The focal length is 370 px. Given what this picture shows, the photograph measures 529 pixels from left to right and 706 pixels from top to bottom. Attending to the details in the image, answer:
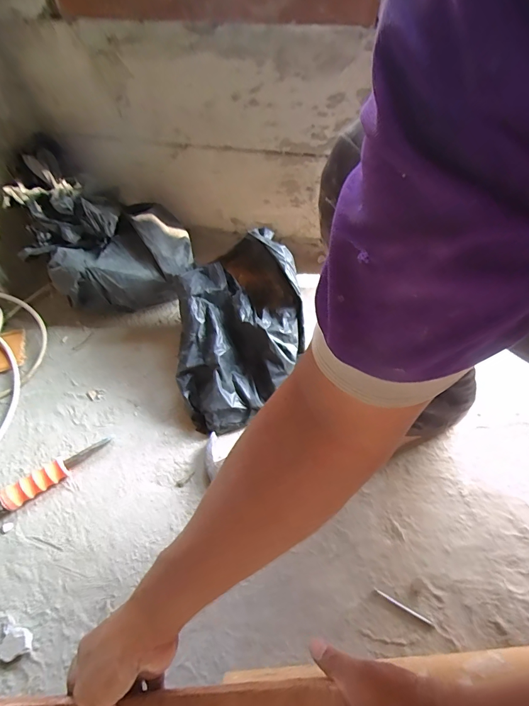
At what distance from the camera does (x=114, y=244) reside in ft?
2.384

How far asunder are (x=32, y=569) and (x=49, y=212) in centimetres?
57.3

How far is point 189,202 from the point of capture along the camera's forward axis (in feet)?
2.688

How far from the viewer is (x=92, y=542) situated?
50.6 centimetres

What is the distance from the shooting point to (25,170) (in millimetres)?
690

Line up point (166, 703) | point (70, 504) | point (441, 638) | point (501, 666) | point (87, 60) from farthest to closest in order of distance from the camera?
point (87, 60) > point (70, 504) > point (441, 638) > point (501, 666) > point (166, 703)

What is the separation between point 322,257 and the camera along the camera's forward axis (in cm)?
85.3

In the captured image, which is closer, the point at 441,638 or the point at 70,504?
the point at 441,638

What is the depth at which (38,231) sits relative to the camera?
660mm

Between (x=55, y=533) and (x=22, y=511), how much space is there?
0.063 m

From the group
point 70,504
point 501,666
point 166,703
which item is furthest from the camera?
point 70,504

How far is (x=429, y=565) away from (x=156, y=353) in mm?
547

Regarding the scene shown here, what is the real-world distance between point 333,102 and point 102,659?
0.776 meters

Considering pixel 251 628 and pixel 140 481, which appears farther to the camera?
pixel 140 481

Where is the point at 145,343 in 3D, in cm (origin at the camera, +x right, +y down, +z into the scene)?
(-22.8, -1.8, 71.9)

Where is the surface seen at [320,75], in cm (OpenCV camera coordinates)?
(8.9, -44.2, 59.7)

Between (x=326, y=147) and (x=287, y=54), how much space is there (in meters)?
0.153

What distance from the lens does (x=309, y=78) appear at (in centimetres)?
60.5

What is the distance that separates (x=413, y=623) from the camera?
0.453 m

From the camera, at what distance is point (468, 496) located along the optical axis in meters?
0.531

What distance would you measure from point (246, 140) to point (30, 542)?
29.01 inches

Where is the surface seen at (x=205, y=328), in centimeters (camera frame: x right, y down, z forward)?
(-9.6, -4.1, 61.0)

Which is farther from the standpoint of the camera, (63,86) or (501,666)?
(63,86)
